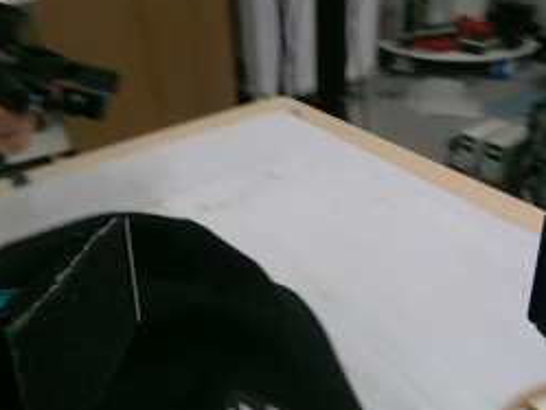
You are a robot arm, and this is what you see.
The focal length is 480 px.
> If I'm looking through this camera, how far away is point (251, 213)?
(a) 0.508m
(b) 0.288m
(a) 0.508m
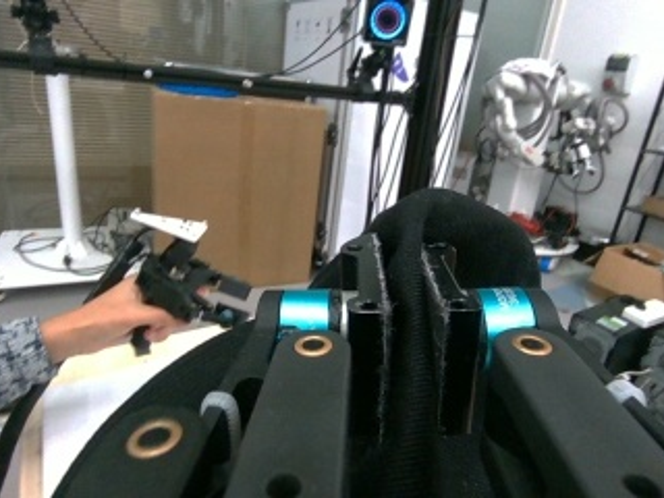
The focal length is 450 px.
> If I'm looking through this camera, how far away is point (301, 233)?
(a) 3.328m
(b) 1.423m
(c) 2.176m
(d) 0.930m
(c) 2.176m
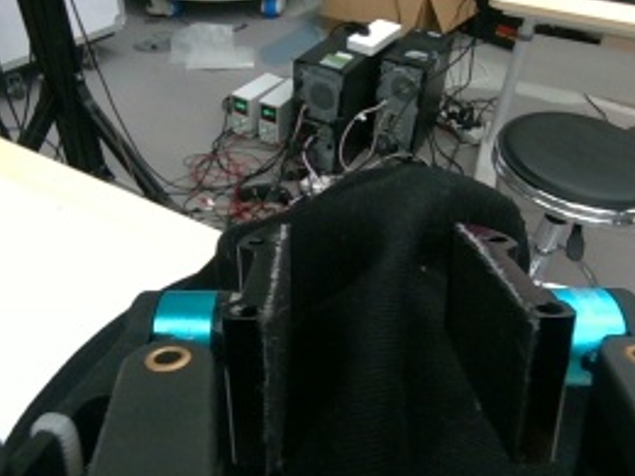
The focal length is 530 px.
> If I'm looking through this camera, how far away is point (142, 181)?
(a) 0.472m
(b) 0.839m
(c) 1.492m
(c) 1.492m
